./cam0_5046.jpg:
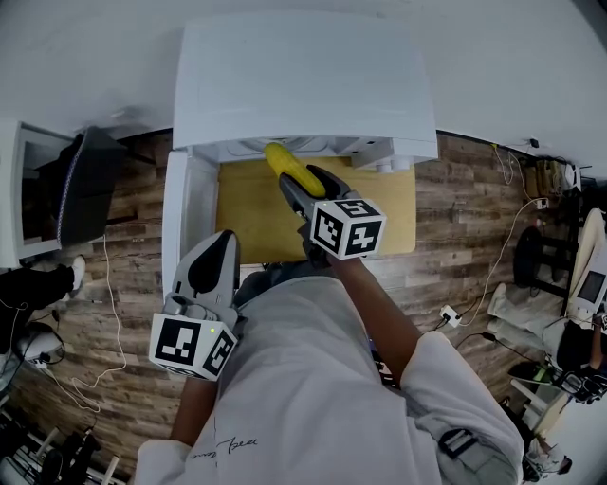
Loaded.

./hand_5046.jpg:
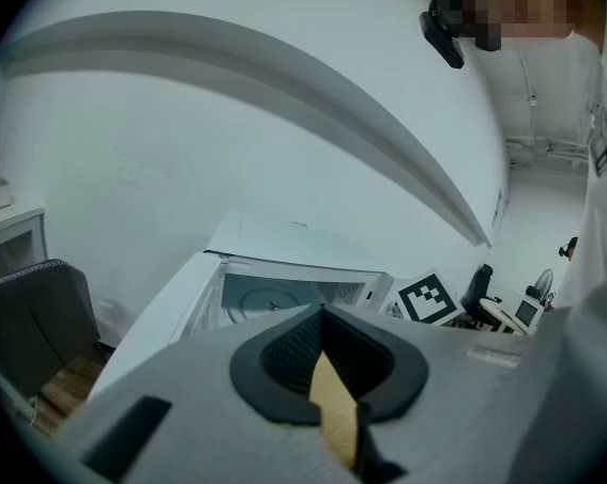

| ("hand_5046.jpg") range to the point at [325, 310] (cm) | 10.1 |
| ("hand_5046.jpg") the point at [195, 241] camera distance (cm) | 52.1 |
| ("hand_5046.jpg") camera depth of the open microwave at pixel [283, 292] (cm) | 51.1 |
